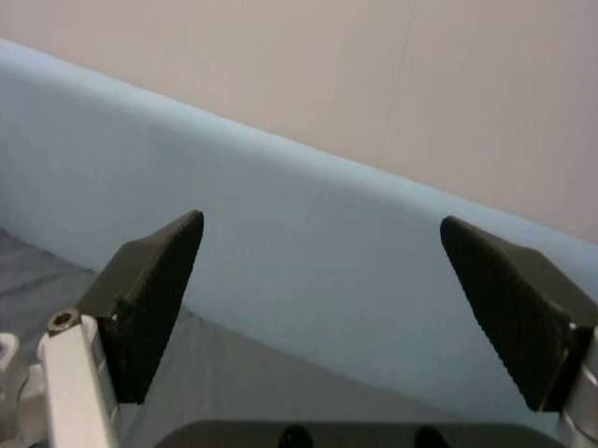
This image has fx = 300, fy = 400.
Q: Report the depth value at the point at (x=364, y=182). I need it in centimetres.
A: Around 38.0 cm
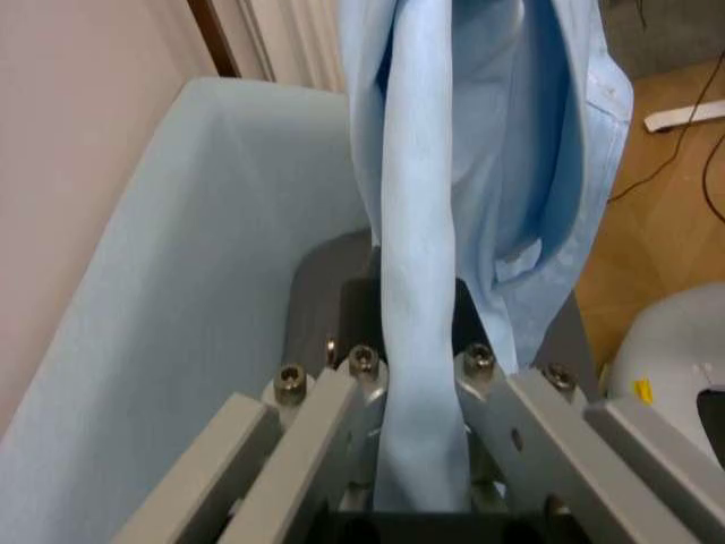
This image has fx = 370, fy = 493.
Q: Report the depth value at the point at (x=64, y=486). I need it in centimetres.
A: Around 40.7 cm
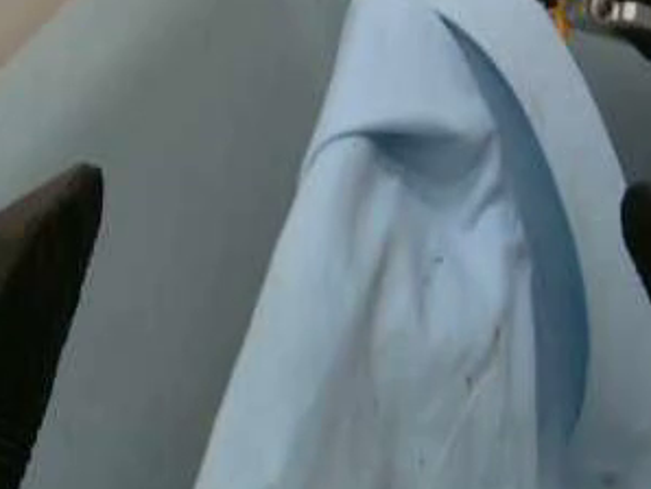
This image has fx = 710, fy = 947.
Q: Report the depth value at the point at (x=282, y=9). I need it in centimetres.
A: Around 81.9 cm
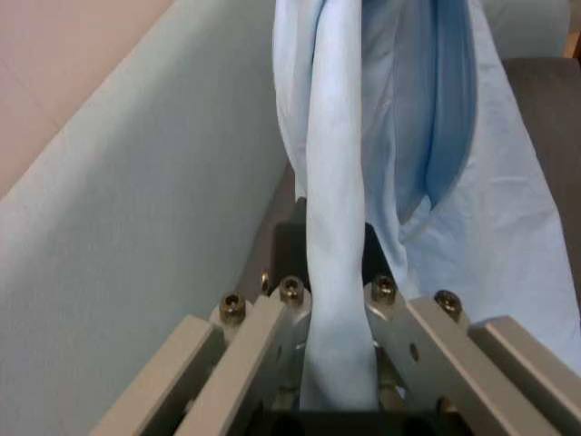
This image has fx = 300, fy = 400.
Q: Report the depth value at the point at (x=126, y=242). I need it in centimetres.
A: Around 49.1 cm
